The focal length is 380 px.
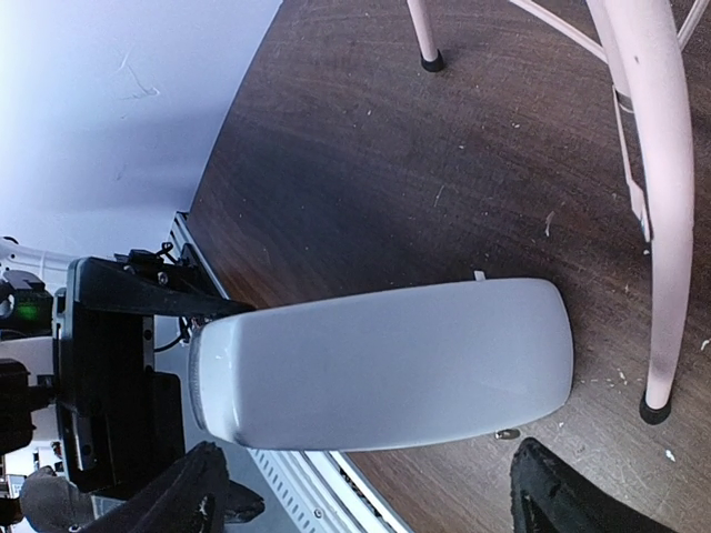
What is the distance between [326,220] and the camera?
1.248 ft

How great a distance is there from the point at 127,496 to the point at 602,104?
35.1 centimetres

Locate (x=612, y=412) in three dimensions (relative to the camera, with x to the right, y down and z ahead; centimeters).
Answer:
(15.3, 9.1, 18.2)

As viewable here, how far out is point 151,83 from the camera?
0.54 metres

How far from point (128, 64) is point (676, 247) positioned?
728mm

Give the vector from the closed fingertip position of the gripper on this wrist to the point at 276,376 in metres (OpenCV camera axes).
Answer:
(-0.025, -0.024, 0.006)

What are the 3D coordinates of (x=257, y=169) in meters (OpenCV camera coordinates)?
(-0.143, -0.130, 0.495)

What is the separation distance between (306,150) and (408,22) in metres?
0.19

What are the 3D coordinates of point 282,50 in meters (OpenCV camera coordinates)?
(-0.121, -0.330, 0.513)

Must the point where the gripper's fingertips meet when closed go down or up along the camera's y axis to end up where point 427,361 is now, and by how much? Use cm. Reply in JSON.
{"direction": "up", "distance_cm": 2.3}

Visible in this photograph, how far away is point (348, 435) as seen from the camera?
0.10 meters

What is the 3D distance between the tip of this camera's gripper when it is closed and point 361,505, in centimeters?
26.4

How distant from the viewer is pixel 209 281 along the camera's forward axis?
54.5 centimetres

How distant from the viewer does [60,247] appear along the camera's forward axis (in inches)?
23.11

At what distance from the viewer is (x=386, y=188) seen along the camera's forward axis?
1.090ft

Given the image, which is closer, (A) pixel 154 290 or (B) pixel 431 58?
(A) pixel 154 290

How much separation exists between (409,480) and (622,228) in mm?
245

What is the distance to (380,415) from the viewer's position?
0.346 feet

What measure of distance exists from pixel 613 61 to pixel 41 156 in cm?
77.8

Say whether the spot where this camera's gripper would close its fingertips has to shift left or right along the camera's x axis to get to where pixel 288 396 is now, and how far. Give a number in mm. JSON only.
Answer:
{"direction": "left", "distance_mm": 21}

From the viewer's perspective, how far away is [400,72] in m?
0.34

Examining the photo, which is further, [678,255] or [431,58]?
[431,58]

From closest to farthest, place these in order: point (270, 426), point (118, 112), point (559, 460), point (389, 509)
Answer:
point (559, 460) < point (270, 426) < point (389, 509) < point (118, 112)

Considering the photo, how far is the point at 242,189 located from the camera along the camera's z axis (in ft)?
1.70

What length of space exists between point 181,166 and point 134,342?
1.925 feet

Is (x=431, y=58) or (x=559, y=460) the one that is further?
(x=431, y=58)

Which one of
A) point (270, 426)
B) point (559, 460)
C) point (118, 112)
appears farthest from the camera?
point (118, 112)
